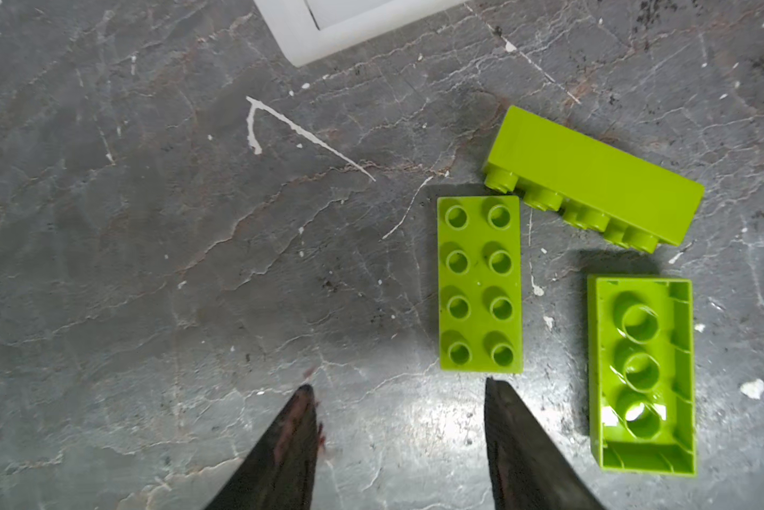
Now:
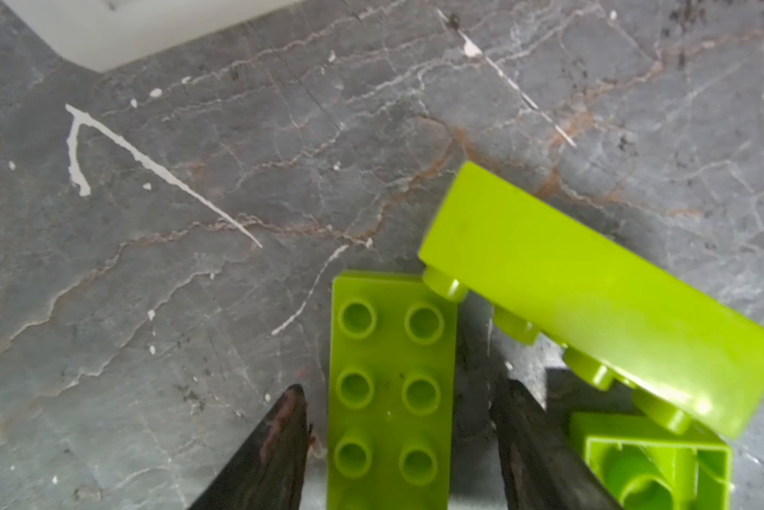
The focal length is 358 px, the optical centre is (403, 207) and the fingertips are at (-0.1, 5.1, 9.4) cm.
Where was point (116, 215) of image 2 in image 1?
[279, 165]
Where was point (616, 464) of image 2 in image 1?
[620, 303]
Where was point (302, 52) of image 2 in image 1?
[401, 55]
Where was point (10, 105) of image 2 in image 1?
[210, 99]
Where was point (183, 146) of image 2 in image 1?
[323, 119]
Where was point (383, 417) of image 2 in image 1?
[477, 281]
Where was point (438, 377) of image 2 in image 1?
[511, 251]
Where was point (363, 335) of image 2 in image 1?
[462, 228]
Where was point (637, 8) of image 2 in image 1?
[616, 16]
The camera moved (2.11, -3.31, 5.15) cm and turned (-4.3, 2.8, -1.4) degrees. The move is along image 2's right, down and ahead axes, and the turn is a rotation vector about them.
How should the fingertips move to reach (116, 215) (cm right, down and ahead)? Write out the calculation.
Match in image 1: (279, 165)
Lens distortion: small
Corrected for the turn = (279, 165) rotated by (4.3, -2.8, 1.4) degrees = (259, 133)
Parallax in x = 259 - 116 = 143 px
Pixels from centre = 259 - 403 = -144 px
Depth = (focal length * move right - pixels from centre * move ahead) / parallax = (358 * 2.11 - (-144) * 5.15) / 143 = (755.38 - (-741.6)) / 143 = 1496.98 / 143 = 10.5 cm
Right of the camera = (x - centre x) * depth / focal length = (116 - 403) * 10.5 / 358 = -8.4 cm
Down from the camera = (y - centre y) * depth / focal length = (215 - 207) * 10.5 / 358 = 0.2 cm
From the fingertips = (right, down, depth) - fingertips = (-8.4, 0.2, 10.5) - (-0.1, 5.1, 9.4) = (-8.3, -4.9, 1.1) cm
Between the fingers? no
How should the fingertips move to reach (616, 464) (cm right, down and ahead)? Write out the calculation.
Match in image 1: (620, 303)
Lens distortion: small
Corrected for the turn = (620, 303) rotated by (4.3, -2.8, 1.4) degrees = (591, 277)
Parallax in y = 277 - 464 = -187 px
Pixels from centre = 277 - 207 = 70 px
Depth = (focal length * move down - pixels from centre * move ahead) / parallax = (358 * (-3.31) - 70 * 5.15) / (-187) = (-1184.98 - 360.5) / (-187) = -1545.48 / (-187) = 8.3 cm
Right of the camera ≈ 4.9 cm
Down from the camera ≈ 5.6 cm
From the fingertips = (right, down, depth) - fingertips = (4.9, 5.6, 8.3) - (-0.1, 5.1, 9.4) = (5.0, 0.5, -1.1) cm
Between the fingers? maybe
